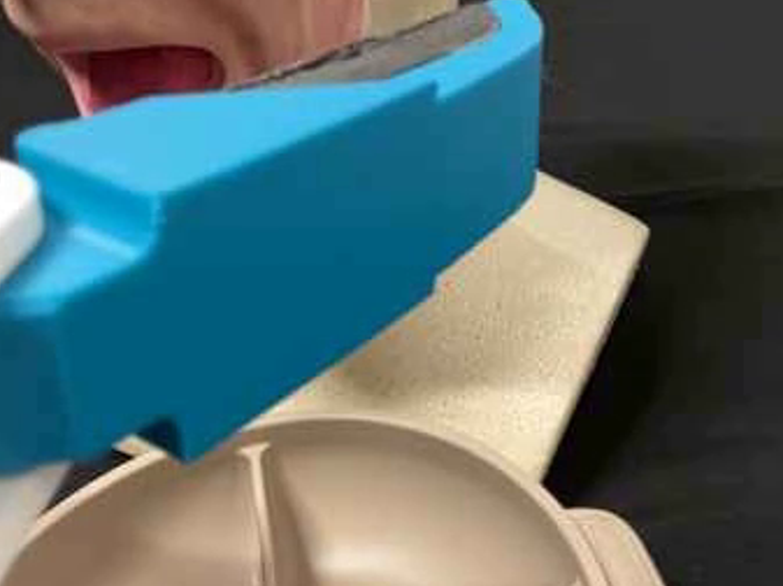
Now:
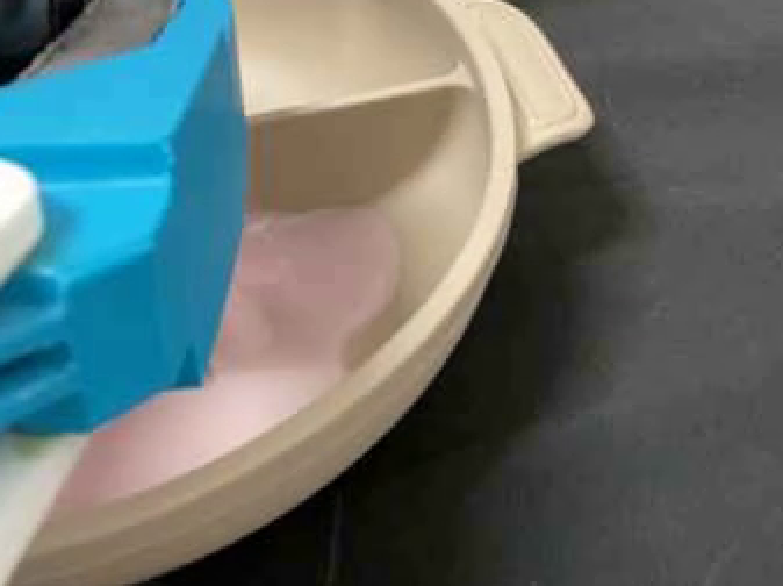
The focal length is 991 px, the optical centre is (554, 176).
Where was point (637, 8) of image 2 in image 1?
[723, 470]
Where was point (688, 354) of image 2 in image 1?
out of view
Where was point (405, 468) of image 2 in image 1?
out of view
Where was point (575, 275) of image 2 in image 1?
out of view
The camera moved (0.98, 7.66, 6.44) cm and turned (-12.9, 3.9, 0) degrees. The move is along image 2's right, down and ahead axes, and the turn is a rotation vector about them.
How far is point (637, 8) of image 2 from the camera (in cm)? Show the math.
Same point in image 1: (723, 470)
Lens distortion: small
With the camera's turn undone = (723, 470) rotated by (12.9, -3.9, 0) degrees = (649, 237)
Shift in y = 237 − 8 = 229 px
Pixels from centre = 237 − 176 = 61 px
Depth = (focal length × move down − pixels from centre × move ahead) / shift = (991 × 7.66 − 61 × 6.44) / 229 = (7591.06 − 392.84) / 229 = 7198.22 / 229 = 31.4 cm
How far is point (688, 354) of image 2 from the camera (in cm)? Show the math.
Same point in image 1: out of view, so can't triangulate
Depth ≈ 23.0 cm
